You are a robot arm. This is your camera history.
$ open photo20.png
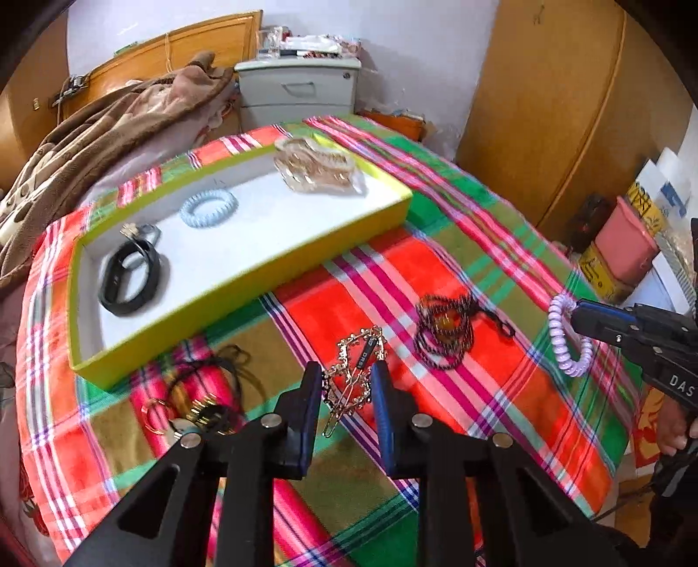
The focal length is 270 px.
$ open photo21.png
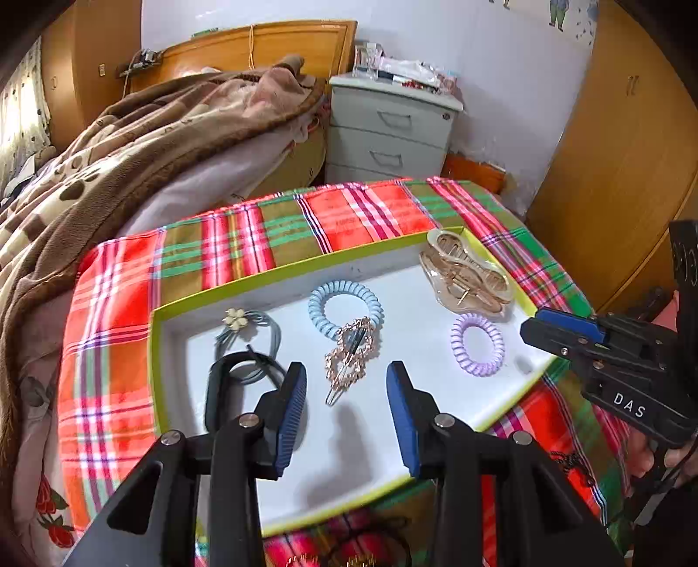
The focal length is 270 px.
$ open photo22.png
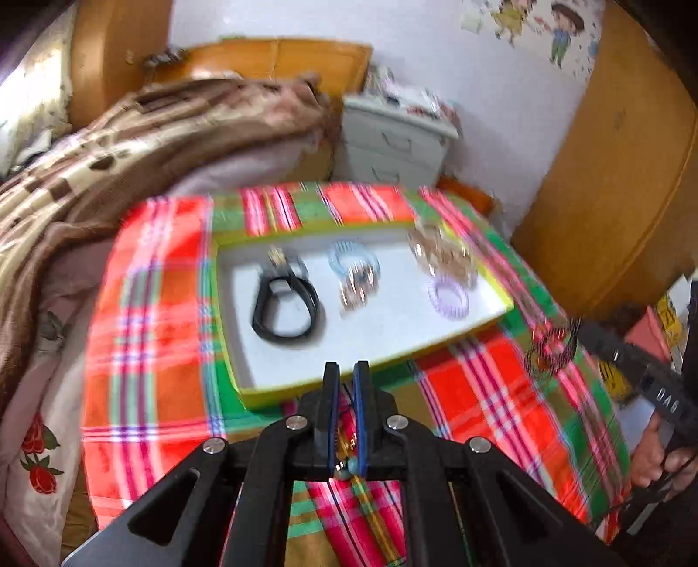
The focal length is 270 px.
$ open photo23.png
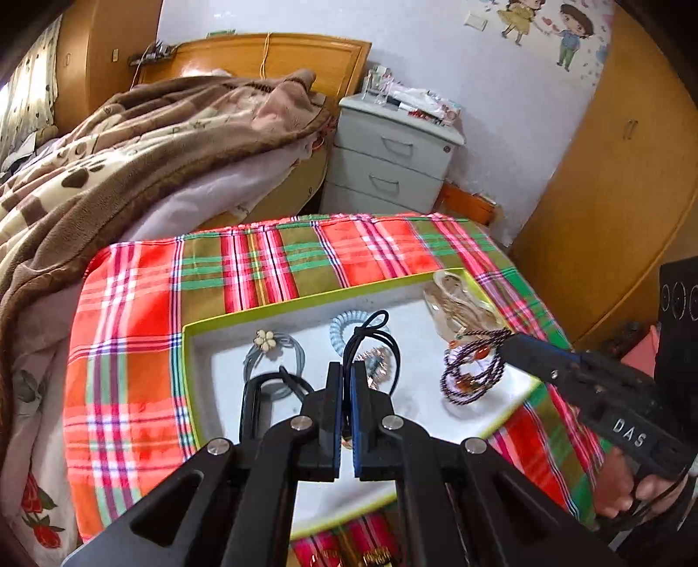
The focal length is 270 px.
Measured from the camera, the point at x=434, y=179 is 0.784 meters away.
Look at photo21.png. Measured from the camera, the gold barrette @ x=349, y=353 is 0.170 meters away.
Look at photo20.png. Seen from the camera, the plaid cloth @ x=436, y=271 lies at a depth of 0.200 meters.
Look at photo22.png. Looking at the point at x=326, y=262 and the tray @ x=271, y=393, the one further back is the point at x=326, y=262.
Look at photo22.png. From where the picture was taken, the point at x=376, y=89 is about 0.739 meters away.
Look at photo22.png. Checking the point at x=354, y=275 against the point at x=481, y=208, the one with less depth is the point at x=354, y=275.
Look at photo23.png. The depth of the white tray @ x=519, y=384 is 0.220 meters.
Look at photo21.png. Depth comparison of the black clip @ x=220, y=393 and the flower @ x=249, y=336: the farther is the flower.
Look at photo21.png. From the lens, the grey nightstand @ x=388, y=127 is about 0.689 meters away.
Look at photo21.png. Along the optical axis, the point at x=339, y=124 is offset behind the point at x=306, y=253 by 0.480 meters.
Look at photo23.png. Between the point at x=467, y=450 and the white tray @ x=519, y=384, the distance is 0.215 meters.
